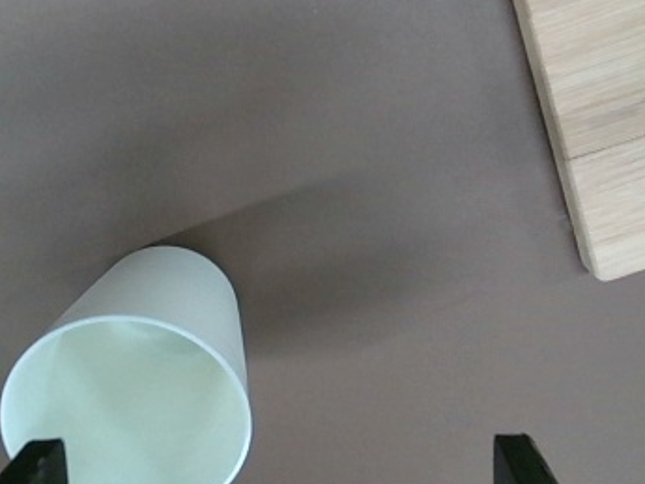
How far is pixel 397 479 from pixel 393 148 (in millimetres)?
155

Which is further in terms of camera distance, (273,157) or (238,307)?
(238,307)

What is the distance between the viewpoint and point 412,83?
27.2cm

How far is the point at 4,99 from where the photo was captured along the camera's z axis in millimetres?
268

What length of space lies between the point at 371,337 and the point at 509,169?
0.09m

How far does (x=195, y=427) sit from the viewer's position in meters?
0.27

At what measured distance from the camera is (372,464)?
0.33 meters

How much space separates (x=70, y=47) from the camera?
0.26 metres

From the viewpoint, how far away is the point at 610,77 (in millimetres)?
259

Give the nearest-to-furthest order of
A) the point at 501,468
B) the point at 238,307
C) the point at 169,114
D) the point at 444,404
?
1. the point at 501,468
2. the point at 169,114
3. the point at 238,307
4. the point at 444,404

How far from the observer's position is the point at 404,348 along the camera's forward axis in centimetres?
31.4

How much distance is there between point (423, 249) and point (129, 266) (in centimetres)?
11.6

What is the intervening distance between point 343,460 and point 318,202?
12.3 centimetres

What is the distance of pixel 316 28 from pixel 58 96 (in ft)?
0.33

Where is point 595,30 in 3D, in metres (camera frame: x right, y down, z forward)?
(0.098, -0.076, 0.253)

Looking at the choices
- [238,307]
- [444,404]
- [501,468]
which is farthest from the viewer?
[444,404]

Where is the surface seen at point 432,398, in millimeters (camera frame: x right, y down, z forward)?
(48, 68, 323)

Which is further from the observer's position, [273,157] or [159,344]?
[159,344]

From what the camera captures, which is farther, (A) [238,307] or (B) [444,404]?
(B) [444,404]

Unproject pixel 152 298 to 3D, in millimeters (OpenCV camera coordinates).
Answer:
(-54, 18, 232)

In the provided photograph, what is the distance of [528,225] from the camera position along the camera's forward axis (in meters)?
0.29

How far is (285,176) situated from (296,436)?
0.12 m

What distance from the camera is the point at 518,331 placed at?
1.027 ft
